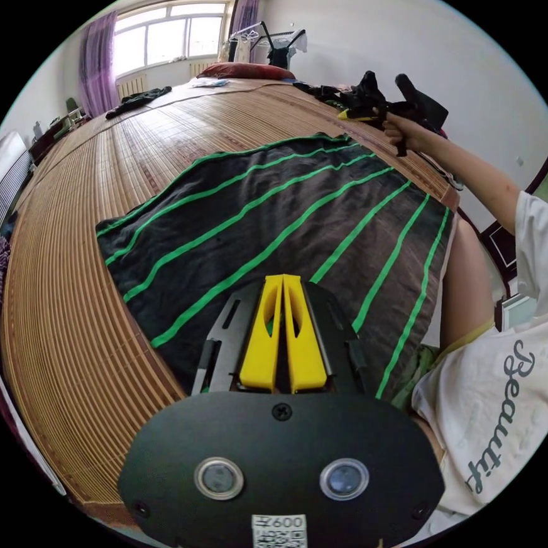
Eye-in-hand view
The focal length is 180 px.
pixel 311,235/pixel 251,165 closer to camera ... pixel 311,235
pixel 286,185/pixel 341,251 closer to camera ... pixel 341,251
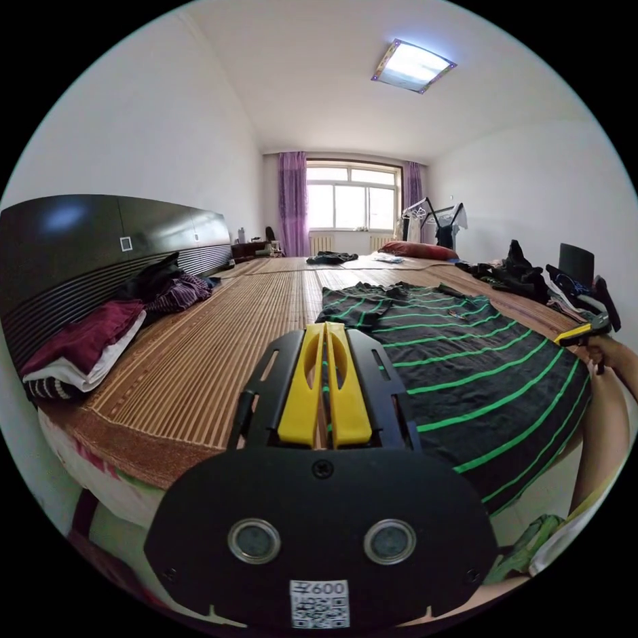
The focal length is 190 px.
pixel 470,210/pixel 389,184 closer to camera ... pixel 470,210
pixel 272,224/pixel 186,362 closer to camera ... pixel 186,362
